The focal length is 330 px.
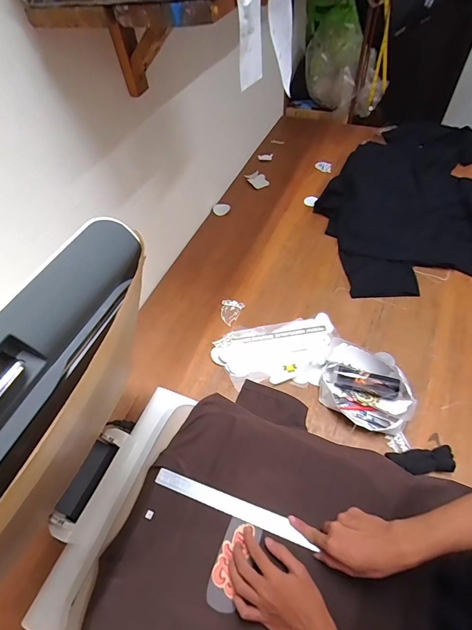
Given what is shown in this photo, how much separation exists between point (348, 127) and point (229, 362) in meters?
1.221

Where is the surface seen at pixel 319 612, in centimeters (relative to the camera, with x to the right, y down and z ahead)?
(11.3, 40.3, 45.4)

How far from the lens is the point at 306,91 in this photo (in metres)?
1.451

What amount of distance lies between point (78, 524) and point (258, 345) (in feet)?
1.685

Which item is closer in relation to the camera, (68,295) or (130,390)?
(68,295)

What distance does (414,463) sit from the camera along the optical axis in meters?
0.659

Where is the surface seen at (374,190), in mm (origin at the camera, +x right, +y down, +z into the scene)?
(472, -423, 1140)

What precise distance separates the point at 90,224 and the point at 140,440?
0.477m

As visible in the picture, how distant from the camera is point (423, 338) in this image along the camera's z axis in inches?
32.77

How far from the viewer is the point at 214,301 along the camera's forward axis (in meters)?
0.946

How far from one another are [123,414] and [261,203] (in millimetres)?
832

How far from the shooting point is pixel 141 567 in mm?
518

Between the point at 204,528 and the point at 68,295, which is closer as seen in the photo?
the point at 68,295

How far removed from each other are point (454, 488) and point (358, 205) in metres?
0.847

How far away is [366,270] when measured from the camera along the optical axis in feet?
3.229

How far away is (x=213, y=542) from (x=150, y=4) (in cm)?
75.4

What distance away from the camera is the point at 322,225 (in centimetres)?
110.7

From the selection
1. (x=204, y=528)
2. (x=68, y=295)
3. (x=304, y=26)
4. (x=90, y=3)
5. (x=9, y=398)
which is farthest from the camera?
(x=304, y=26)

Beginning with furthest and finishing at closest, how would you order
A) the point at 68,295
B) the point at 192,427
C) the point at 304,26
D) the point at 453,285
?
the point at 304,26 → the point at 453,285 → the point at 192,427 → the point at 68,295

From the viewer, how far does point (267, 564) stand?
1.602 ft

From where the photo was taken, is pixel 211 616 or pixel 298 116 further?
pixel 298 116

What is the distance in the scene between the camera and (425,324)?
2.772ft

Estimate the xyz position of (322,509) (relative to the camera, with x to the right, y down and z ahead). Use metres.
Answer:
(0.148, 0.330, 0.569)
